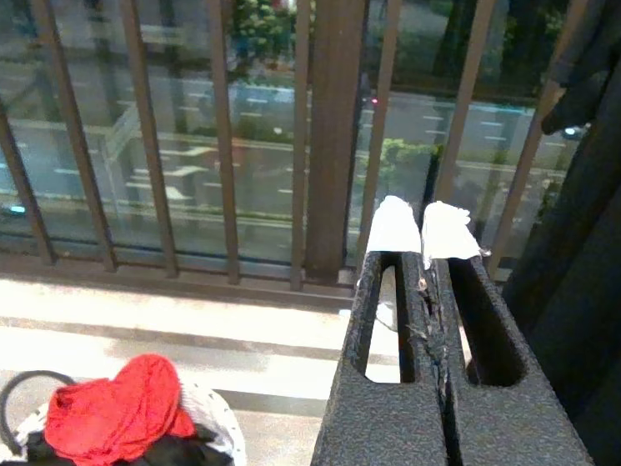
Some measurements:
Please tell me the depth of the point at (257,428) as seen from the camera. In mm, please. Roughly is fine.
1186 millimeters.

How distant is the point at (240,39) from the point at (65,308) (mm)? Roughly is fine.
689 millimeters.

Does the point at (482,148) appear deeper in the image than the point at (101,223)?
No.

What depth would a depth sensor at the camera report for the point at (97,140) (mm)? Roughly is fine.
1060 millimeters.

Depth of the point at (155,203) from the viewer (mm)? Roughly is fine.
1141 millimeters.

